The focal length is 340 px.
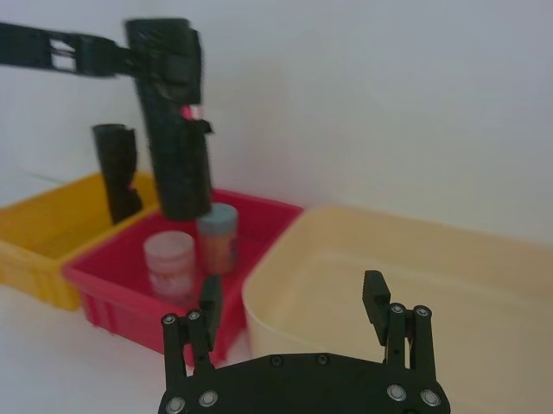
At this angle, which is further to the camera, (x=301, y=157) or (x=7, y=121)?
(x=7, y=121)

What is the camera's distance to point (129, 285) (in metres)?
0.41

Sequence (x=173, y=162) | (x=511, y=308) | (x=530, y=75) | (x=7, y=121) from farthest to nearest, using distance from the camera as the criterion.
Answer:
(x=7, y=121), (x=511, y=308), (x=530, y=75), (x=173, y=162)

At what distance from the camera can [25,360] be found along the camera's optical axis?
0.32 metres

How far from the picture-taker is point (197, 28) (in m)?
0.47

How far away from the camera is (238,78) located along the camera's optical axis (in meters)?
0.48

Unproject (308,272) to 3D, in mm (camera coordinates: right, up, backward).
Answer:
(41, -88, -453)

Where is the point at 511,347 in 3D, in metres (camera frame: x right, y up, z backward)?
(0.236, -0.142, -0.340)

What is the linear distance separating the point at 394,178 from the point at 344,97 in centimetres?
12.2

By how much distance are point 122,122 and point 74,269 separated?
0.35 meters

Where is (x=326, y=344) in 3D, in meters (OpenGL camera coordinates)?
(0.049, -0.141, -0.345)

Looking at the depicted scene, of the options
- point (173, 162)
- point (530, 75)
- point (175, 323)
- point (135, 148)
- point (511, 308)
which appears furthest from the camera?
point (135, 148)

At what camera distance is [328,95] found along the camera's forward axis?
0.43 m

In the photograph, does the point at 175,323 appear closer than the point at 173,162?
Yes

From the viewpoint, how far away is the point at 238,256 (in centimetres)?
47.3

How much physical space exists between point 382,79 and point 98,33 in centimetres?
45.5

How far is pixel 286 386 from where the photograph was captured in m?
0.10

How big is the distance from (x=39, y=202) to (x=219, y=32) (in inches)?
14.10

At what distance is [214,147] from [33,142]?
1.529ft

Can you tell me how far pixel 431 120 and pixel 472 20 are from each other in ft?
0.34

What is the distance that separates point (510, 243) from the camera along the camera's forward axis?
15.82 inches

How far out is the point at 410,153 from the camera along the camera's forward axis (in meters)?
0.42

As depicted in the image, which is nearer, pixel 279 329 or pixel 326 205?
pixel 279 329
